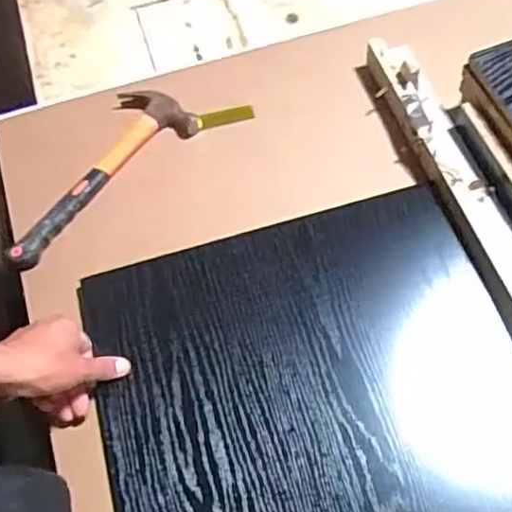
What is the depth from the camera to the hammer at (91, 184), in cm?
75.8
